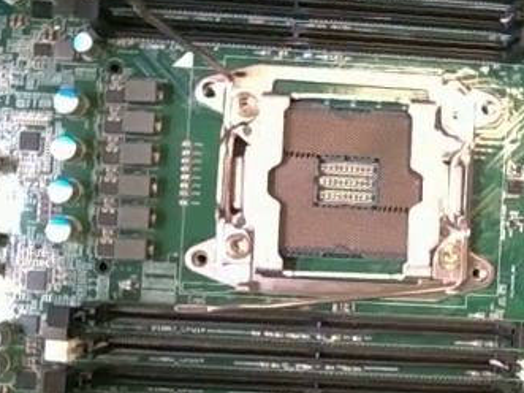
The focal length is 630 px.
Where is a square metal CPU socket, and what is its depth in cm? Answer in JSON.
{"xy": [344, 181], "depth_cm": 21.0}
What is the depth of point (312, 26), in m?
0.21
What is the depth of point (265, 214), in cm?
20.4
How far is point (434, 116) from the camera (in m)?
0.21
